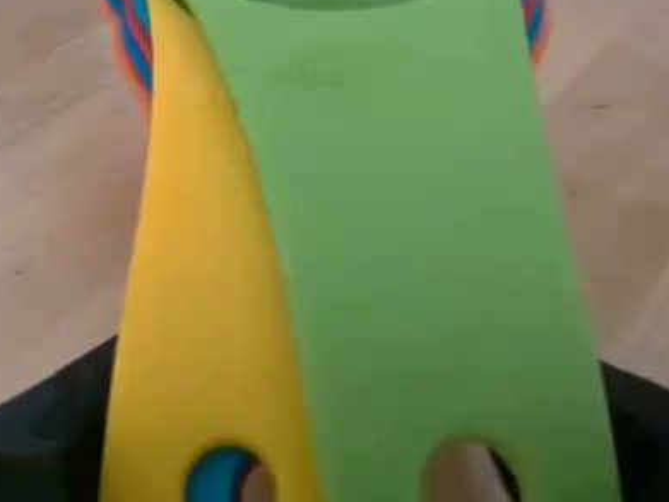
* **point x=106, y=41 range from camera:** 19.5 centimetres
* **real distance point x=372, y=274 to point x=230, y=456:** 2.9 centimetres
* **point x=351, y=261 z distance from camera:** 7.0 centimetres
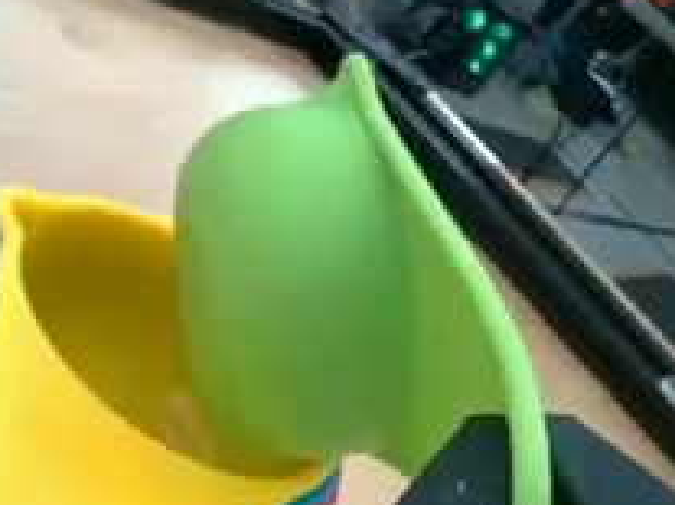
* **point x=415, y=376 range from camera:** 13.6 centimetres
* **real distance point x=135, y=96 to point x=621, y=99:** 59.5 centimetres
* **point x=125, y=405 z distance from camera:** 19.2 centimetres
